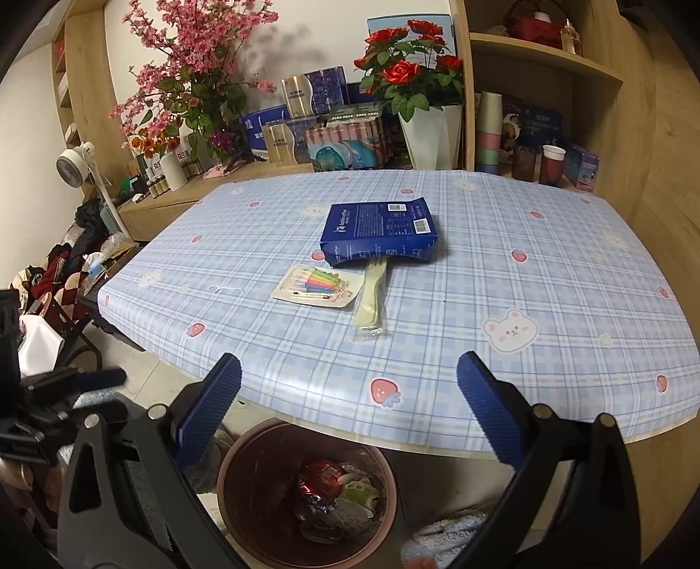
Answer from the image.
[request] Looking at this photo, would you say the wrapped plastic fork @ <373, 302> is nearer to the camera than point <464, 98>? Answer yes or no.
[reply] Yes
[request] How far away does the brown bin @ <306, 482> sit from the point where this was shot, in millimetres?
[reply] 426 millimetres
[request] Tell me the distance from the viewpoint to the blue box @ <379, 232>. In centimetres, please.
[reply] 35 centimetres
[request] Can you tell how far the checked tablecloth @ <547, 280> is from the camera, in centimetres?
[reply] 29 centimetres
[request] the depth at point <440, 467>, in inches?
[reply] 21 inches
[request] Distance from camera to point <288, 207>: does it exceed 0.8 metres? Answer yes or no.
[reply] No
